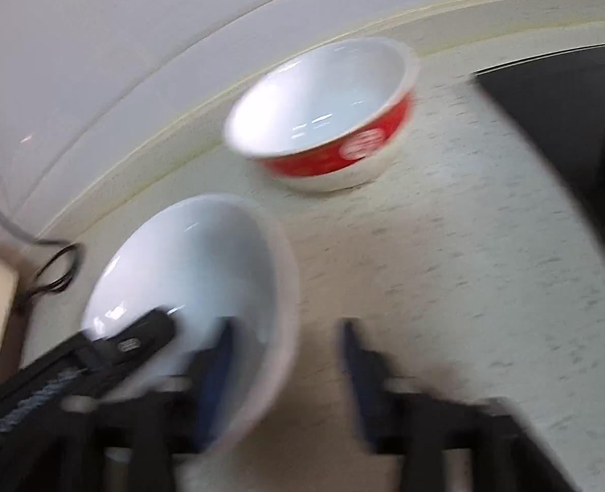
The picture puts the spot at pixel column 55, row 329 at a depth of 26 cm.
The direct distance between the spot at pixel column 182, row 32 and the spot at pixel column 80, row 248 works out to 28 cm.
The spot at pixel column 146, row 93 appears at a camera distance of 24 cm.
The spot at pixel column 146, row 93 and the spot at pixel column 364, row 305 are 26 cm apart.
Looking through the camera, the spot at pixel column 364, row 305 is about 14 cm away.
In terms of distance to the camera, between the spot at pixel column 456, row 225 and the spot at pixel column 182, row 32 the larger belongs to the spot at pixel column 182, row 32.
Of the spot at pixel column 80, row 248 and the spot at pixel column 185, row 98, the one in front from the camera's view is the spot at pixel column 185, row 98.
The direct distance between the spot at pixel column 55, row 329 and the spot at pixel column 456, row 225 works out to 39 cm.
